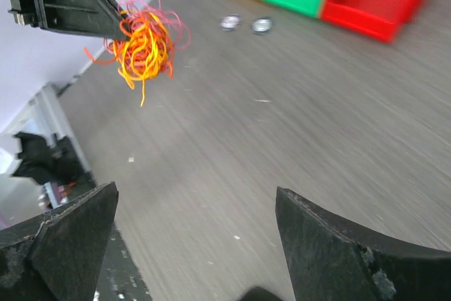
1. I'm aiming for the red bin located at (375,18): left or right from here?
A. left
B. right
B
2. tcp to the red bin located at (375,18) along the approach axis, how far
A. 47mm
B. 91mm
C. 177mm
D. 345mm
D
